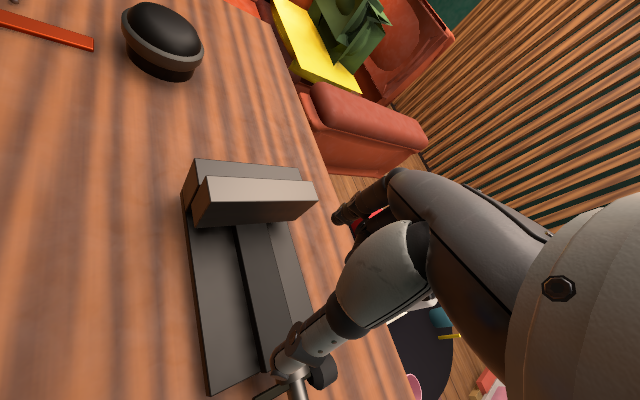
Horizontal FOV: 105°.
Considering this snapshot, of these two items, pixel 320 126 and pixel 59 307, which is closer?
pixel 59 307

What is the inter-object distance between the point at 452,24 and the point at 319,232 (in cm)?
380.9

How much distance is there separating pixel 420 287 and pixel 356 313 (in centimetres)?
2.3

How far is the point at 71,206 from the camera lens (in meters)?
0.286

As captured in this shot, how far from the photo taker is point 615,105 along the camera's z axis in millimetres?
2097

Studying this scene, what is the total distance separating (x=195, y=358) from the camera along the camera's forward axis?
28.5 cm

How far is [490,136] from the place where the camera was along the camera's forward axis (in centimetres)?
270.4

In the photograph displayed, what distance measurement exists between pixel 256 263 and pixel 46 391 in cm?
21.1

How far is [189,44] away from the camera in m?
0.424

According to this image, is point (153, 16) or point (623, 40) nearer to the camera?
point (153, 16)

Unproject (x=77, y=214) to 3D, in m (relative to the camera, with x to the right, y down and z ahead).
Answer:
(-0.281, 0.017, 0.285)

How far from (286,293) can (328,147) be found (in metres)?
0.694

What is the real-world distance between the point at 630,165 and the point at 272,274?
3.161 m

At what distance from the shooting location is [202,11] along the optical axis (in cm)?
62.1

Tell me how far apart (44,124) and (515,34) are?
12.124 ft

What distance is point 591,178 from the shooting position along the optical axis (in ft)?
7.230

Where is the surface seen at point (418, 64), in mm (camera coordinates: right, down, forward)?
(648, -892, 1620)

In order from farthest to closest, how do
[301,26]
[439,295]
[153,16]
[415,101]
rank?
[415,101], [301,26], [153,16], [439,295]

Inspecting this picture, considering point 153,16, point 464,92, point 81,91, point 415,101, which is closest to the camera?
point 81,91

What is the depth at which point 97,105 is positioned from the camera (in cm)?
35.8

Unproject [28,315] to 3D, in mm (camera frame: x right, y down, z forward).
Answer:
(-272, 108, 229)

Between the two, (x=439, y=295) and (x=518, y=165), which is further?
(x=518, y=165)

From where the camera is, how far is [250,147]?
0.494 meters
